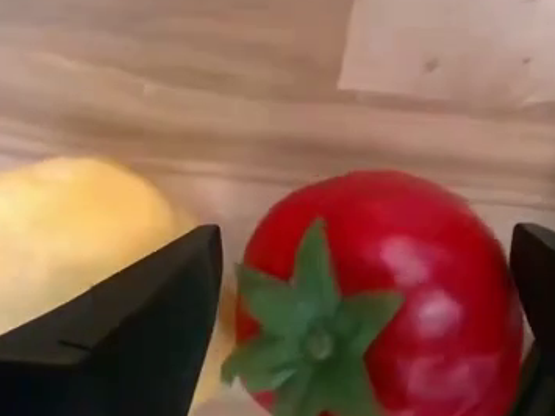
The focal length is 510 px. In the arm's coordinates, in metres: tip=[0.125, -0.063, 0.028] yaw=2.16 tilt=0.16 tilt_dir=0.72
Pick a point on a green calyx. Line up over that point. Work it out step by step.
Green calyx: at (382, 307)
Going straight down, the gripper lands at: (377, 246)
Gap right in the picture ≈ -0.001 m
Gap up in the picture ≈ 0.001 m
Picture right, in the arm's axes = (cos(yaw), sin(yaw)) = (cos(2.16), sin(2.16)) = (-0.556, 0.831)
Picture up, in the arm's axes = (-sin(yaw), cos(yaw)) = (-0.831, -0.556)
Move = gap right × picture right + gap up × picture up = -0.001 × (-0.556, 0.831) + 0.001 × (-0.831, -0.556) = (0.000, -0.001) m
New position = tip + move = (0.125, -0.063) + (0.000, -0.001) = (0.125, -0.064) m
Length of the move = √(0.000² + (-0.001)²) = 0.001 m
Already lined up (within 0.02 m)? 0.001 < 0.02, so yes
